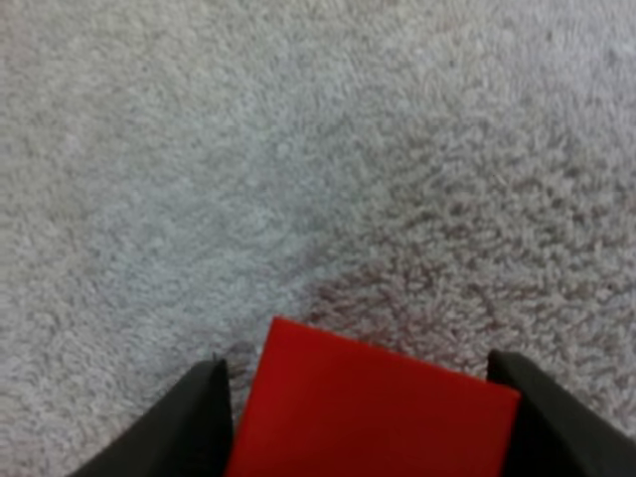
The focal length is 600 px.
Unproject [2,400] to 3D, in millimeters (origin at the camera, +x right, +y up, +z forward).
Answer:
(-68, -32, 129)

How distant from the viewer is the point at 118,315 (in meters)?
0.131

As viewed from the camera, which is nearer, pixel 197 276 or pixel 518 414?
pixel 518 414

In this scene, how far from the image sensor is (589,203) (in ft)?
0.436

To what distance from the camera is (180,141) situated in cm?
13.8

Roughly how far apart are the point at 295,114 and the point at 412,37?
0.033 meters

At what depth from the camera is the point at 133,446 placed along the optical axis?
0.269 feet

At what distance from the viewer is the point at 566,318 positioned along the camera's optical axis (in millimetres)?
129

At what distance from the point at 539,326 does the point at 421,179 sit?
1.58 inches

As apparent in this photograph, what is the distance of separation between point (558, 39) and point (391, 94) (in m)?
0.040

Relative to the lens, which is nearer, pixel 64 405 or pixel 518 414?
pixel 518 414

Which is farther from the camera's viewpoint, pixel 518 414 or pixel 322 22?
pixel 322 22

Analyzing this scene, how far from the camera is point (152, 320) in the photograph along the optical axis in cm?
13.1

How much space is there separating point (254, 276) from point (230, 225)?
0.013 metres

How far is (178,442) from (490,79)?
0.336 ft

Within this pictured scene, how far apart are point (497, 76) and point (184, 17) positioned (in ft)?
0.242

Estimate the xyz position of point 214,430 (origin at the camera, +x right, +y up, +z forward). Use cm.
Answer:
(-1.9, -3.1, 10.4)

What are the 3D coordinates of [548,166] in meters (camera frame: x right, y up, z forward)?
(0.049, 0.018, 0.135)

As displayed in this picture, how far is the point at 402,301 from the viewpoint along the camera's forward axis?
0.428 ft

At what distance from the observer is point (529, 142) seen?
0.136 metres

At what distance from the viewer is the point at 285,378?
9.4 cm
